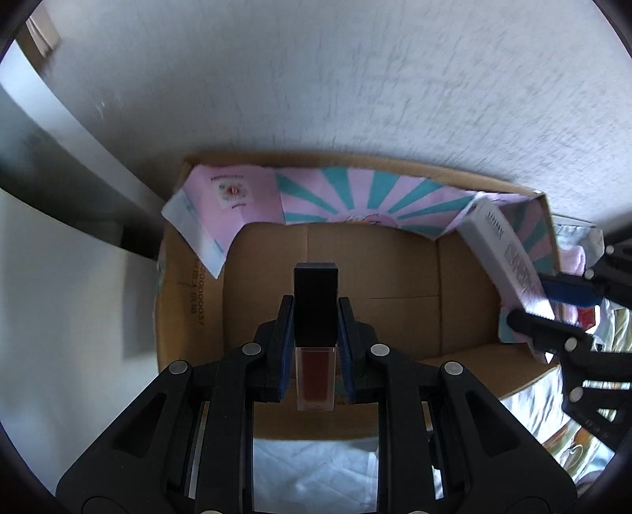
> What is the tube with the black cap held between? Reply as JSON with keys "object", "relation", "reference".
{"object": "tube with black cap", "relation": "held between", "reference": "black gripper fingers"}
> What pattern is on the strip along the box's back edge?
It has teal rays fanning out over a pink background.
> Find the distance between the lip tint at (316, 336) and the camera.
Roughly 0.109 meters.
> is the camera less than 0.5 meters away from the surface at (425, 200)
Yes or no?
yes
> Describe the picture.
A black gripper holds a small cosmetic tube with a black cap above an open cardboard box, while another black gripper at the right is by a small pale carton.
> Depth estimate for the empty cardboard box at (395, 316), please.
0.230 meters.
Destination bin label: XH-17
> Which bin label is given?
XH-17
